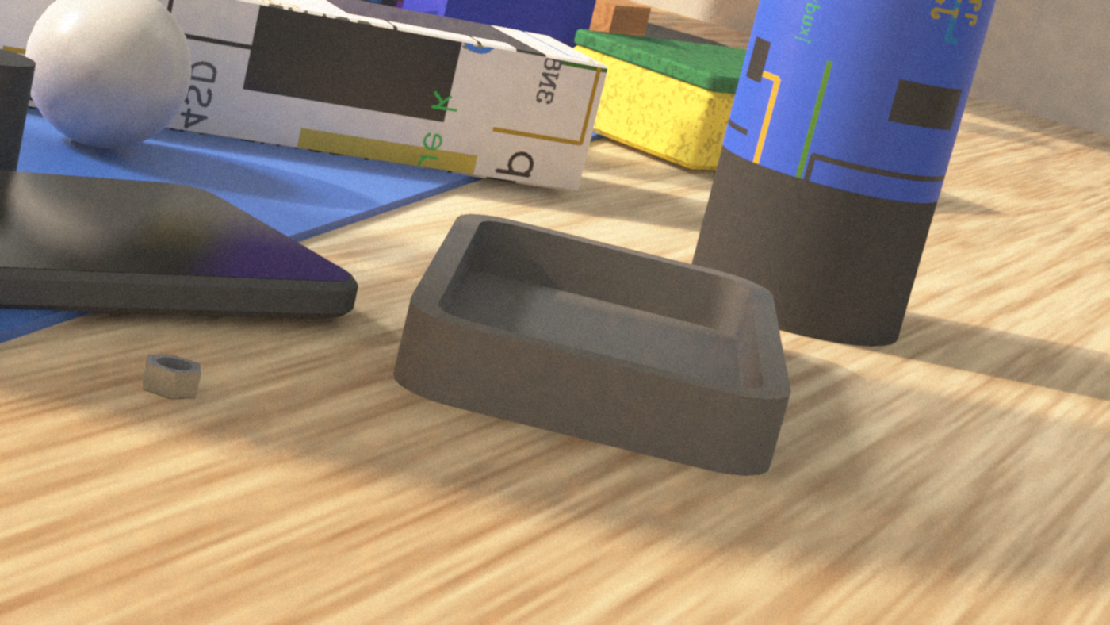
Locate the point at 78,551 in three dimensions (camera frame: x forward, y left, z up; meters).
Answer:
(0.303, 0.068, -0.034)

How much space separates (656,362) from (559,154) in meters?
0.19

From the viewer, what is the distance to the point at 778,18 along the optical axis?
0.55m

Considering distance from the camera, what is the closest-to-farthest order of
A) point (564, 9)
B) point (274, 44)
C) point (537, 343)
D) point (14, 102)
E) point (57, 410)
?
1. point (57, 410)
2. point (537, 343)
3. point (14, 102)
4. point (274, 44)
5. point (564, 9)

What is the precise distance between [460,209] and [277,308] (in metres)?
0.17

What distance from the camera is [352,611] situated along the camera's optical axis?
0.31 metres

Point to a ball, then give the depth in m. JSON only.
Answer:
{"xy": [109, 70], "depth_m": 0.532}

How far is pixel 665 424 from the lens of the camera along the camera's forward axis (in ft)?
1.36

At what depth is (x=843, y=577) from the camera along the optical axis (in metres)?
0.37

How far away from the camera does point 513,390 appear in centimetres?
41.4

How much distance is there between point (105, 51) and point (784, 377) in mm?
204

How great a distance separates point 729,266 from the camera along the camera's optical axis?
557 mm

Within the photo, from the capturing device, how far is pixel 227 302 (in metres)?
0.43

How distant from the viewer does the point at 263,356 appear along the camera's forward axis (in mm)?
418

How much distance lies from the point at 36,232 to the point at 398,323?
3.29 inches

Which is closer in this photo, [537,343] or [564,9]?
[537,343]

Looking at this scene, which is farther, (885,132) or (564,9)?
(564,9)

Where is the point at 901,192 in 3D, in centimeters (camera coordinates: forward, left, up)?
(54.6, -9.0, 3.1)
